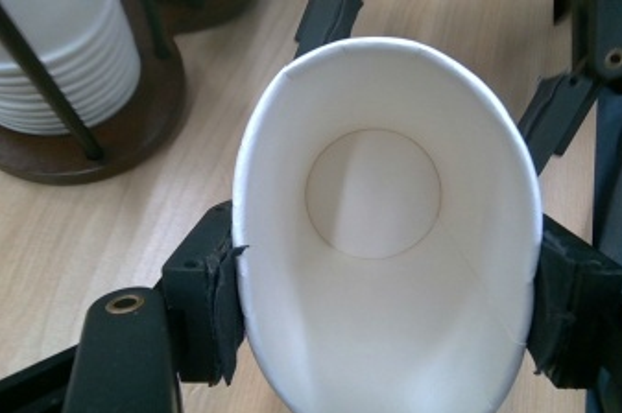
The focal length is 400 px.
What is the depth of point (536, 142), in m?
0.12
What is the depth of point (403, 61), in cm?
8.0
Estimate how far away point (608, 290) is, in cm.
6.8
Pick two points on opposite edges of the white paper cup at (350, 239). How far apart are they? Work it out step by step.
Actual span ≈ 5.9 cm
Edge pixels: (235, 239), (539, 239)
Span in pixels = 539 - 235 = 304 px
